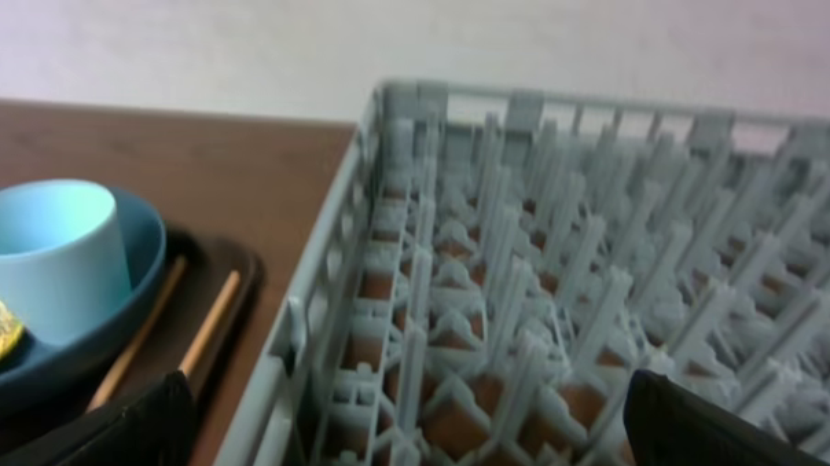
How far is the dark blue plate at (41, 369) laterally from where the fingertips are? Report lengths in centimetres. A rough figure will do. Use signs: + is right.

-18

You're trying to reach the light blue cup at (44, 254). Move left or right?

left

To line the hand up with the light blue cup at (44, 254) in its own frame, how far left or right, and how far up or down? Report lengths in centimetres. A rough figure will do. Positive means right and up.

-18, -3

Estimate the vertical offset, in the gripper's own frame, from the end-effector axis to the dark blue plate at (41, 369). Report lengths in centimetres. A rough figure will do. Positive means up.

-8

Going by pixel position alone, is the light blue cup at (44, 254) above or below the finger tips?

above

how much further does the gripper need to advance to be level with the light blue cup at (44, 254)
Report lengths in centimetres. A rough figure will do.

13

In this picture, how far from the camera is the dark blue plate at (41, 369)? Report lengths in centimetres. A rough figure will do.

22

